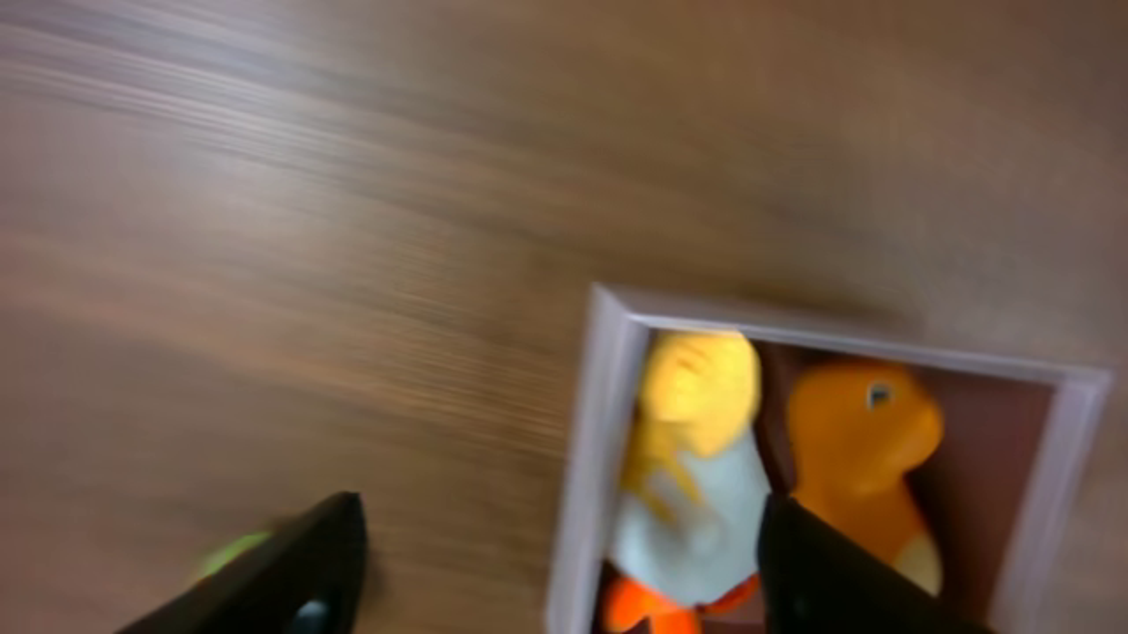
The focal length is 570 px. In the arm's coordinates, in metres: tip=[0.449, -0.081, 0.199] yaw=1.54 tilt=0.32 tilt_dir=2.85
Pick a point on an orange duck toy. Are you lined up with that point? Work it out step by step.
Orange duck toy: pixel (864, 412)
Where the gripper would land: (528, 327)
Error right in the picture ~ 0.152 m
Error up in the picture ~ -0.030 m
Picture right, in the arm's axes = (cos(yaw), sin(yaw)) = (cos(1.54), sin(1.54)) = (0.031, 1.000)
Picture up, in the arm's axes = (-sin(yaw), cos(yaw)) = (-1.000, 0.031)
Move = error right * picture right + error up * picture up = 0.152 * (0.031, 1.000) + (-0.030) * (-1.000, 0.031) = (0.035, 0.151) m
New position = tip + move = (0.449, -0.081) + (0.035, 0.151) = (0.484, 0.070) m
Length of the move = sqrt(0.035**2 + 0.151**2) = 0.155 m
Lined up (within 0.02 m)? 0.155 >= 0.02, so no
